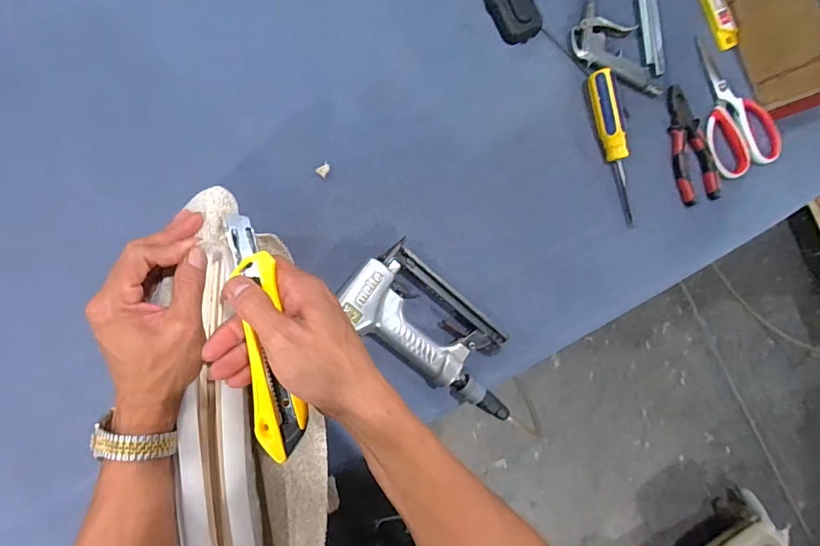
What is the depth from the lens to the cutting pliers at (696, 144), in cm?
58.3
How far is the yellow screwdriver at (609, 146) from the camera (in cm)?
55.9
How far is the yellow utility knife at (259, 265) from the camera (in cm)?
30.8
